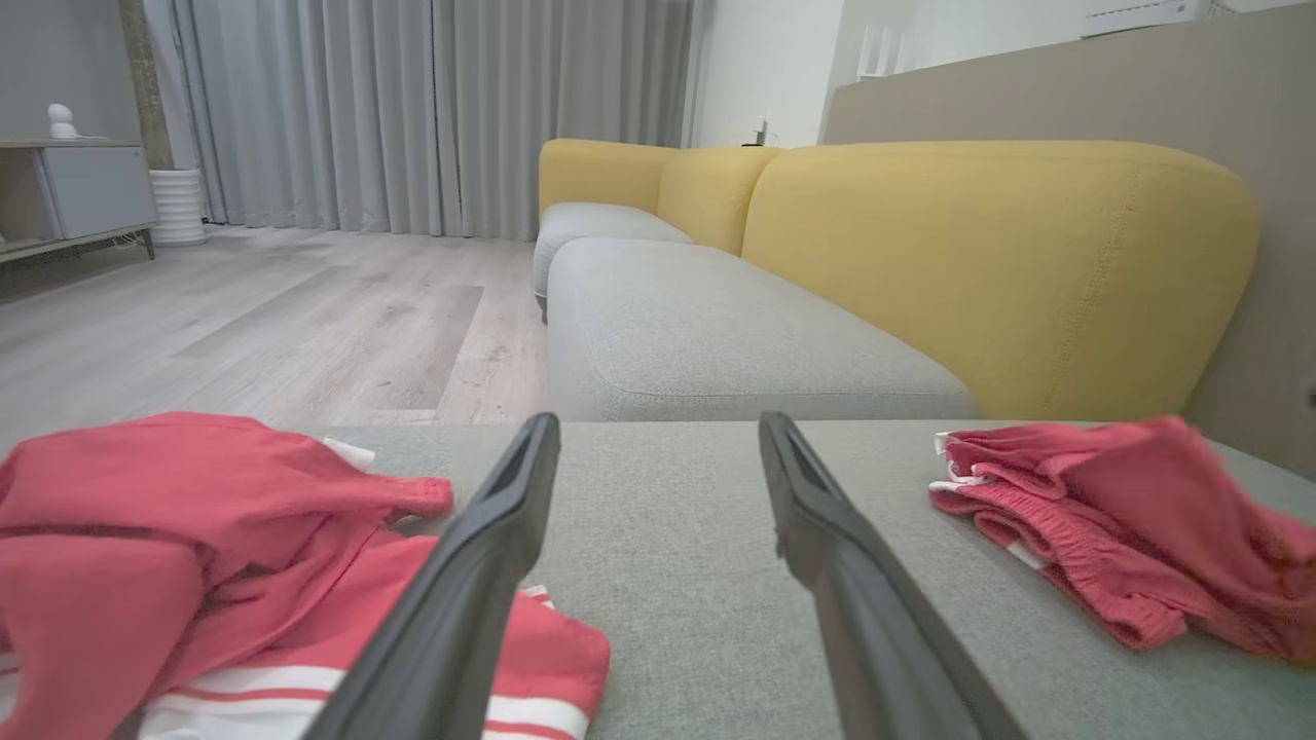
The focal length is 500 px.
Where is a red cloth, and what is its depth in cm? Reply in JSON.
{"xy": [1117, 496], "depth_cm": 24.4}
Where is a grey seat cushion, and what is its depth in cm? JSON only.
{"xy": [692, 337], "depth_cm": 67.7}
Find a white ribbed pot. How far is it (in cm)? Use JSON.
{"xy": [176, 183], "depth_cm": 228.0}
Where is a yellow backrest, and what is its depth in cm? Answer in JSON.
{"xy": [1044, 258], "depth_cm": 65.1}
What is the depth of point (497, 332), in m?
1.686
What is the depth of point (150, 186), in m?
2.056
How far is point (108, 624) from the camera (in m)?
0.144
